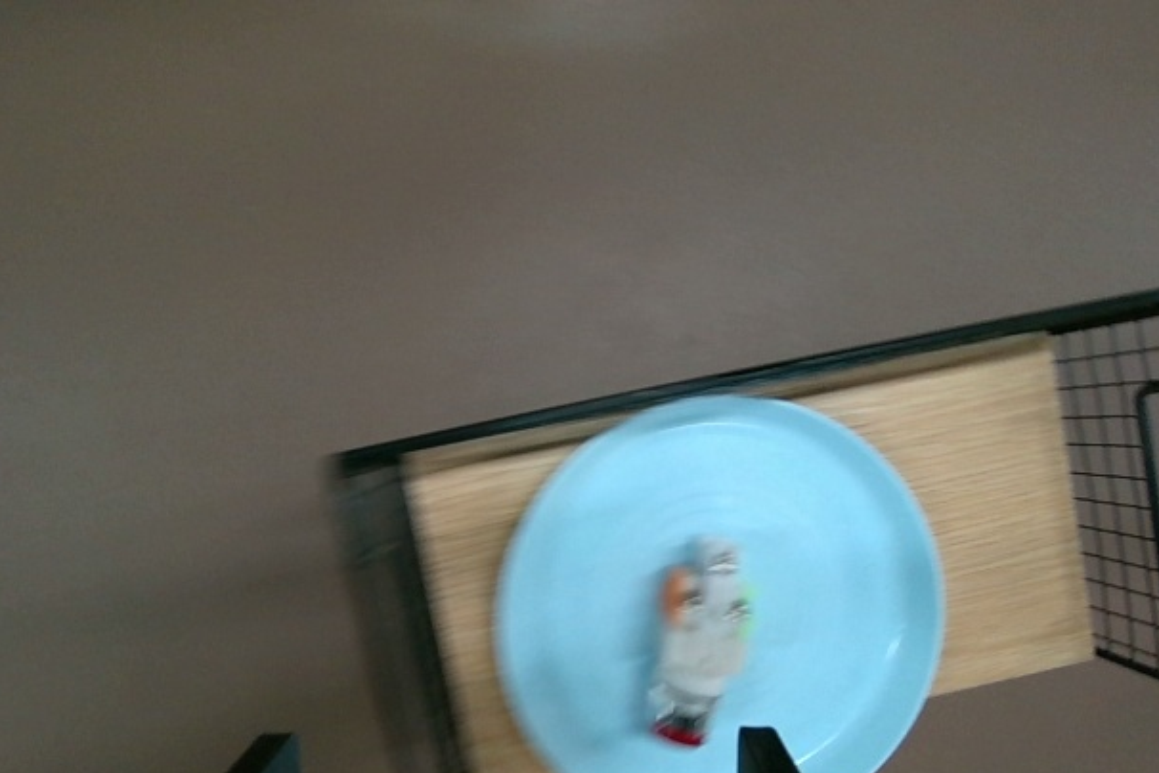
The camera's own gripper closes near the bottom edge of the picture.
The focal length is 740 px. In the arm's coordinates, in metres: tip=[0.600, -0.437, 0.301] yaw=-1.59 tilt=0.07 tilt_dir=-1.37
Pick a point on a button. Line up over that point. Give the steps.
Button: pixel (699, 641)
Spot straight below the gripper: (520, 594)
Error right in the picture ≈ 0.077 m
Error up in the picture ≈ -0.026 m
Picture right, in the arm's axes = (cos(yaw), sin(yaw)) = (cos(-1.59), sin(-1.59)) = (-0.019, -1.000)
Picture up, in the arm's axes = (-sin(yaw), cos(yaw)) = (1.000, -0.019)
Move = error right × picture right + error up × picture up = 0.077 × (-0.019, -1.000) + (-0.026) × (1.000, -0.019) = (-0.027, -0.077) m
Target = tip + move = (0.600, -0.437) + (-0.027, -0.077) = (0.573, -0.514) m
Length of the move = √((-0.027)² + (-0.077)²) = 0.082 m
Lined up already (within 0.02 m)? 0.082 ≥ 0.02, so no
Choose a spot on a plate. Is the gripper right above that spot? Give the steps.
Plate: pixel (813, 576)
Spot straight below the gripper: (520, 594)
Error right in the picture ≈ 0.127 m
Error up in the picture ≈ 0.001 m
Picture right, in the arm's axes = (cos(yaw), sin(yaw)) = (cos(-1.59), sin(-1.59)) = (-0.019, -1.000)
Picture up, in the arm's axes = (-sin(yaw), cos(yaw)) = (1.000, -0.019)
Move = error right × picture right + error up × picture up = 0.127 × (-0.019, -1.000) + 0.001 × (1.000, -0.019) = (-0.001, -0.127) m
Target = tip + move = (0.600, -0.437) + (-0.001, -0.127) = (0.599, -0.564) m
Length of the move = √((-0.001)² + (-0.127)²) = 0.127 m
Lined up (within 0.02 m)? 0.127 ≥ 0.02, so no
